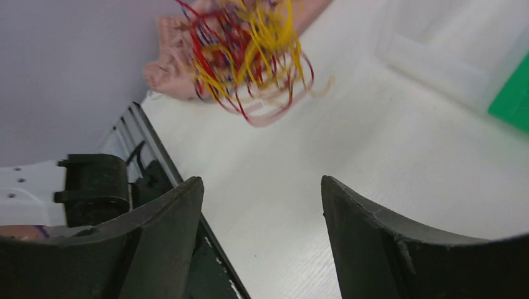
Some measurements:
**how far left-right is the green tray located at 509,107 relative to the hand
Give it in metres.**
0.189 metres right

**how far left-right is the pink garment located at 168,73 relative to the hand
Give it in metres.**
0.168 metres left

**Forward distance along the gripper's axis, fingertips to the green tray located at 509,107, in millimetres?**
72 millimetres

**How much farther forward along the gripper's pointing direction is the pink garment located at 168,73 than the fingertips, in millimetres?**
327 millimetres

